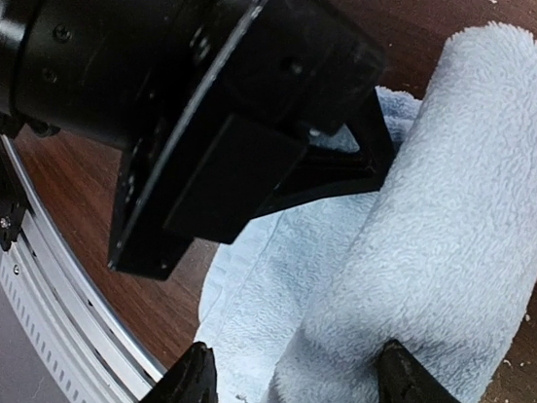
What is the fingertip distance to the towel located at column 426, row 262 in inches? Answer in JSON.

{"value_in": 1.9}

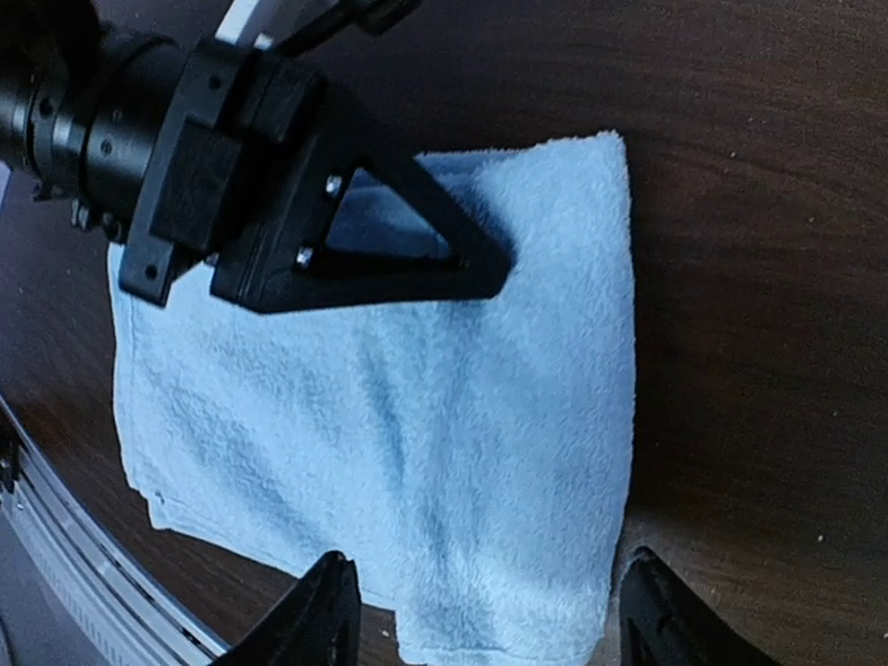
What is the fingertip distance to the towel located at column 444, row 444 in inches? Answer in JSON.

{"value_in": 2.8}

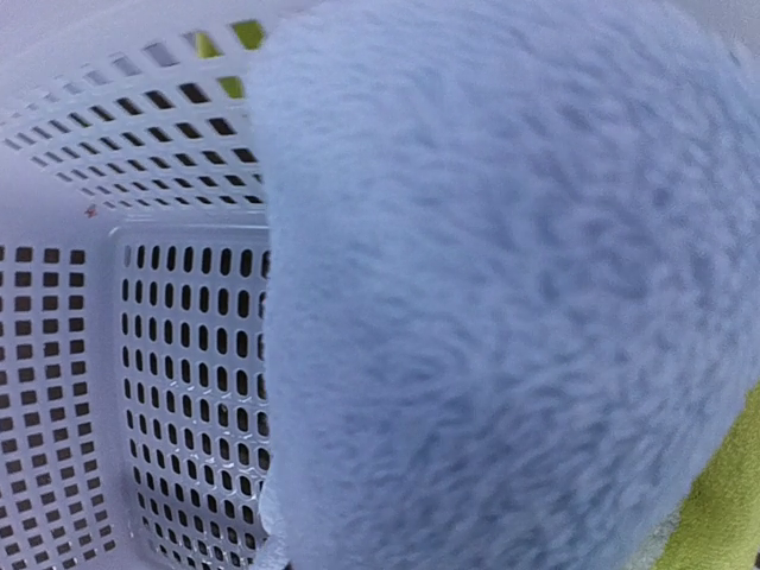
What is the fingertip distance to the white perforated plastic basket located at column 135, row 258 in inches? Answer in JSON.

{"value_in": 5.8}

